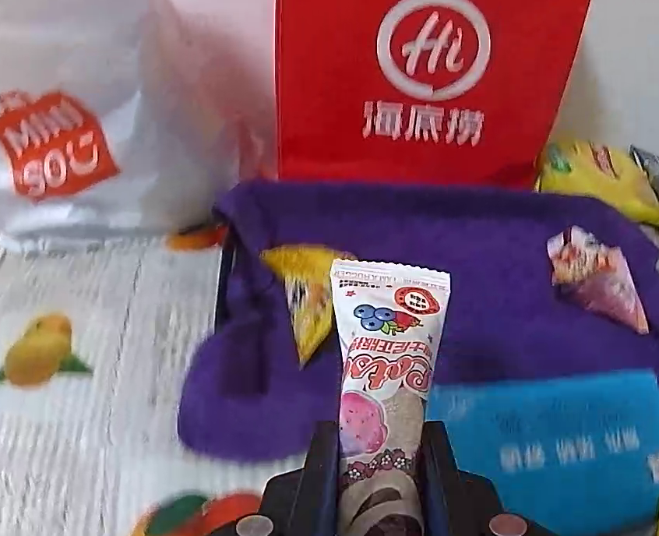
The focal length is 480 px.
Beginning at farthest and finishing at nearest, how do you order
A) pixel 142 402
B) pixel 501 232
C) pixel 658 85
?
pixel 658 85
pixel 501 232
pixel 142 402

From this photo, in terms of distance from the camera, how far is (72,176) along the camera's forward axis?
0.311 metres

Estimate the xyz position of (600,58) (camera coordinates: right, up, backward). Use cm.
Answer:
(29.7, 24.7, -44.2)

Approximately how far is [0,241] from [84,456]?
241mm

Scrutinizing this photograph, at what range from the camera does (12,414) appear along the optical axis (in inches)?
9.83

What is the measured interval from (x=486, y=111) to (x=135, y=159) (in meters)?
0.265

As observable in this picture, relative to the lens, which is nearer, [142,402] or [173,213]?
[142,402]

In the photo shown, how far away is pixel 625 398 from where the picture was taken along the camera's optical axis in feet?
0.674

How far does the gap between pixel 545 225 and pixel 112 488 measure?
0.396 m

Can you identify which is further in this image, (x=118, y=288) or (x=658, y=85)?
(x=658, y=85)

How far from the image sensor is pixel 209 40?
41.1cm

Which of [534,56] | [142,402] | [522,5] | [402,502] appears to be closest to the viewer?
[402,502]

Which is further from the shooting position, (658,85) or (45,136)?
(658,85)

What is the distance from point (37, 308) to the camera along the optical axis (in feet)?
1.043

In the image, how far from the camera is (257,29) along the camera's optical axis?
41.0cm

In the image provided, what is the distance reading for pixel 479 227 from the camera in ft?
1.308

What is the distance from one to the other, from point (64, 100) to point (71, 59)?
33mm

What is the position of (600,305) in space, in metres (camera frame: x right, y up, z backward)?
(0.203, -0.025, -0.319)

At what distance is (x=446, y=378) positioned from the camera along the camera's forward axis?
28.3cm

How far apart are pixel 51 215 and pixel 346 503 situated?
13.32 inches

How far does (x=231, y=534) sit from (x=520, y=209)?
1.276 ft

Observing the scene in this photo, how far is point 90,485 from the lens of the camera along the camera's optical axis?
0.730 ft

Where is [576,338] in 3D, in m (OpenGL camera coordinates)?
(0.177, -0.048, -0.309)
